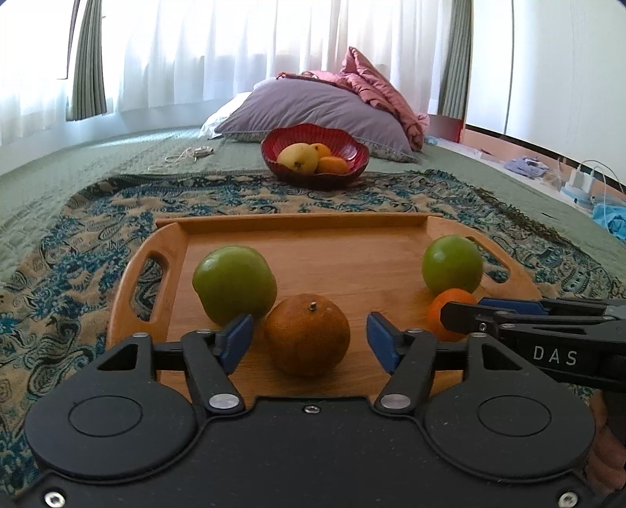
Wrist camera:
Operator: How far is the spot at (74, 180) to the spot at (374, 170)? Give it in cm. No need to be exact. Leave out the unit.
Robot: 79
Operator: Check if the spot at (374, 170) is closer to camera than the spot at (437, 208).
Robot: No.
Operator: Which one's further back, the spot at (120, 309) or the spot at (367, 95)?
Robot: spot at (367, 95)
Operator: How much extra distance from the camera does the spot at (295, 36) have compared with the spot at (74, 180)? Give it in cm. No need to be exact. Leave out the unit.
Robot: 72
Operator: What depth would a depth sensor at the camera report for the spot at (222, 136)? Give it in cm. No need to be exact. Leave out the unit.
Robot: 102
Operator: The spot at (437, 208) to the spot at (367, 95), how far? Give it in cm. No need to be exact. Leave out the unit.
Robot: 69
